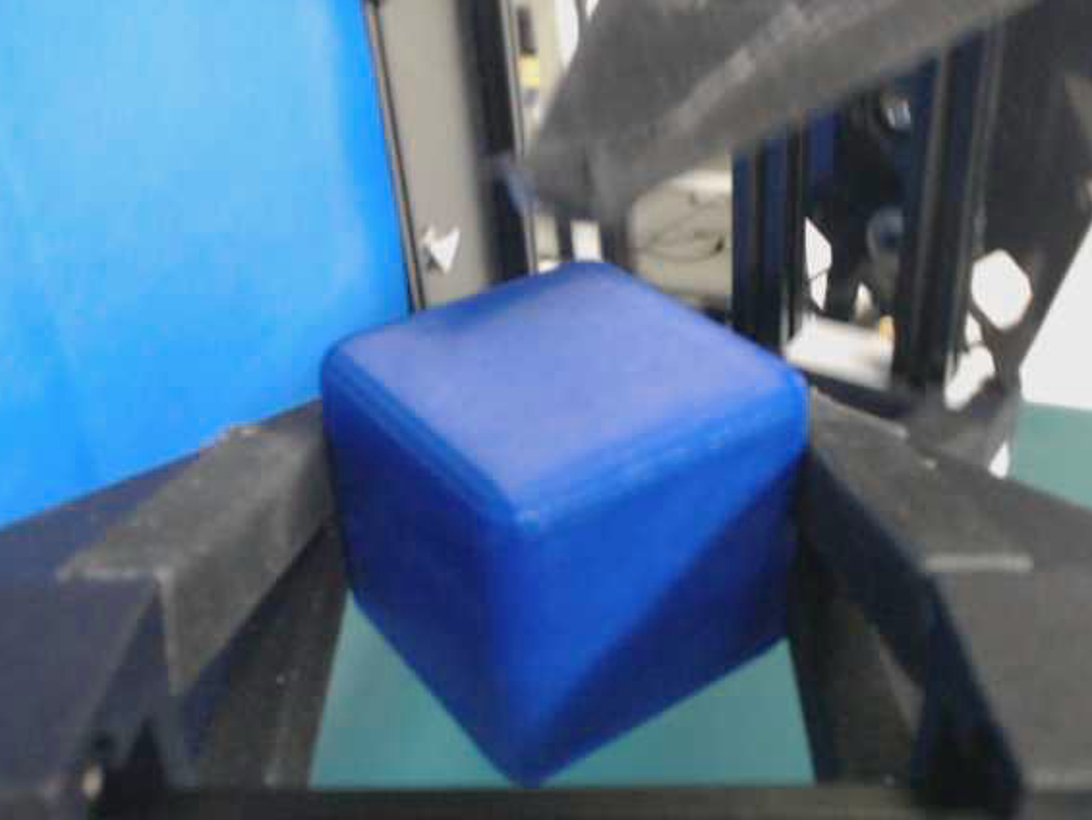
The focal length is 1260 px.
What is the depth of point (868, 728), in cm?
12.5
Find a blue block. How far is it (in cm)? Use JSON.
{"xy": [567, 453], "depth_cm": 11.5}
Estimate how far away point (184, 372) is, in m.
0.53
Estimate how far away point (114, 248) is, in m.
0.48
